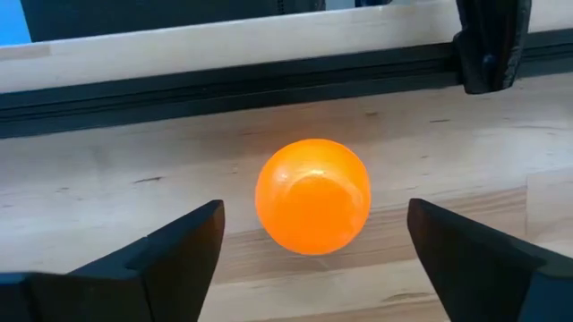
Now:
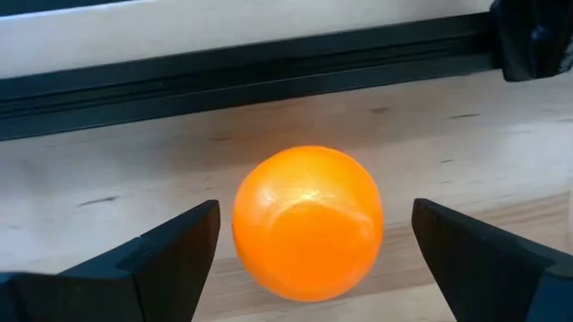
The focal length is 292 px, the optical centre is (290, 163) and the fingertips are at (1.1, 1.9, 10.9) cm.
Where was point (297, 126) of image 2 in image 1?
[307, 124]
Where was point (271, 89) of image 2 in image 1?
[288, 95]
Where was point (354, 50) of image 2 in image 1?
[351, 68]
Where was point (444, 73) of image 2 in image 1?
[420, 86]
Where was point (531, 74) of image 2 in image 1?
[484, 89]
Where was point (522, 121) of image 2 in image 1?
[485, 126]
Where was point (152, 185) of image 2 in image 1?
[190, 169]
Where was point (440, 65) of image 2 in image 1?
[417, 80]
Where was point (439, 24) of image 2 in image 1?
[415, 50]
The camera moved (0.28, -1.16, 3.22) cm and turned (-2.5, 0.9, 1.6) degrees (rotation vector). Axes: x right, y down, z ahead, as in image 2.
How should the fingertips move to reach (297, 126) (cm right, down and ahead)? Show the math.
In image 1: (307, 124)
Lens distortion: small
Without the rotation = (307, 124) rotated by (2.5, -0.9, -1.6) degrees = (301, 111)
Disparity in y = 111 - 126 = -15 px
Pixels from centre = 111 - 163 = -52 px
Depth = (focal length * move down - pixels from centre * move ahead) / disparity = (292 * (-1.16) - (-52) * 3.22) / (-15) = (-338.72 - (-167.44)) / (-15) = -171.28 / (-15) = 11.4 cm
Right of the camera = (x - centre x) * depth / focal length = (297 - 290) * 11.4 / 292 = 0.3 cm
Down from the camera = (y - centre y) * depth / focal length = (126 - 163) * 11.4 / 292 = -1.4 cm
Offset = (right, down, depth) - fingertips = (0.3, -1.4, 11.4) - (1.1, 1.9, 10.9) = (-0.8, -3.3, 0.5) cm
If I closed now, would that point be between the fingertips? no
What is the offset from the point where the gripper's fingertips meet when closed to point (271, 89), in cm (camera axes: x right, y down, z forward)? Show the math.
In image 1: (288, 95)
Lens distortion: small
Without the rotation = (288, 95) rotated by (2.5, -0.9, -1.6) degrees = (281, 82)
Disparity in x = 281 - 271 = 10 px
Pixels from centre = 281 - 290 = -9 px
Depth = (focal length * move right - pixels from centre * move ahead) / disparity = (292 * 0.28 - (-9) * 3.22) / 10 = (81.76 - (-28.98)) / 10 = 110.74 / 10 = 11.1 cm
Right of the camera = (x - centre x) * depth / focal length = (271 - 290) * 11.1 / 292 = -0.7 cm
Down from the camera = (y - centre y) * depth / focal length = (89 - 163) * 11.1 / 292 = -2.8 cm
Offset = (right, down, depth) - fingertips = (-0.7, -2.8, 11.1) - (1.1, 1.9, 10.9) = (-1.8, -4.7, 0.2) cm
If I closed now, would that point be between the fingertips? no
